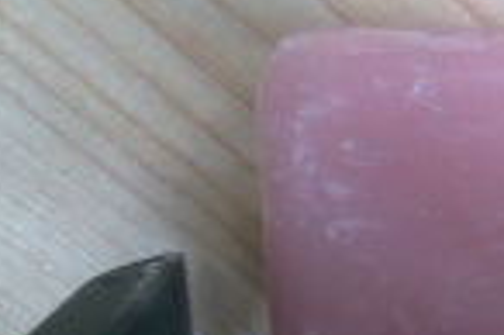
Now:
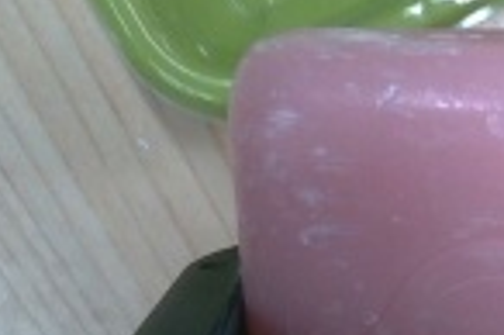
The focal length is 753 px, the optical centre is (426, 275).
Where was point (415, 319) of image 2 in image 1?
moved
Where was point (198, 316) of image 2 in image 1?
on the gripper
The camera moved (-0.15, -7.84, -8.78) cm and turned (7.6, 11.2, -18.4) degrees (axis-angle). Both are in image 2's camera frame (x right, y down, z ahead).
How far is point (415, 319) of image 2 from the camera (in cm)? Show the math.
Match in image 1: it moved, so can't triangulate
Depth ≈ 7.3 cm
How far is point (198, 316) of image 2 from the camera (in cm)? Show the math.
Match in image 1: it moves with the camera, so can't triangulate
Depth ≈ 7.6 cm
